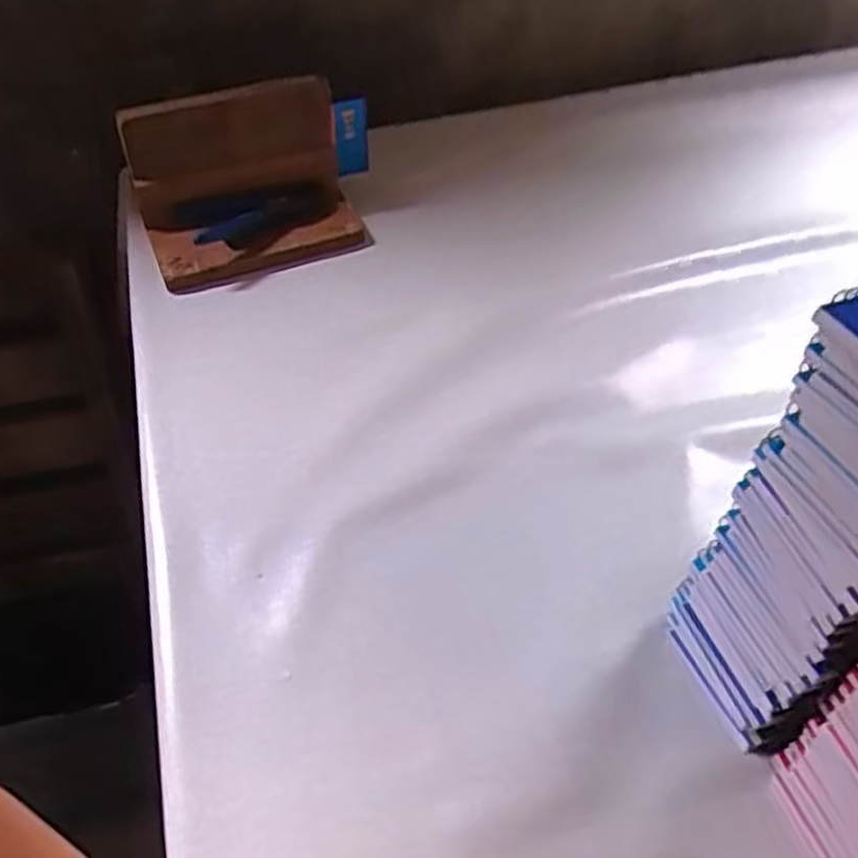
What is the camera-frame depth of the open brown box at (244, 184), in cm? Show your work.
Opposite edges: (133, 204), (337, 152)
True size across the line of sight ≈ 20.8 cm
Size in the image = √((337 − 133)² + (204 − 152)²) = 211 px
Focal length ≈ 810 px
Depth = focal length × true size / size in the image = 810 × 20.8 / 211 = 79.8 cm
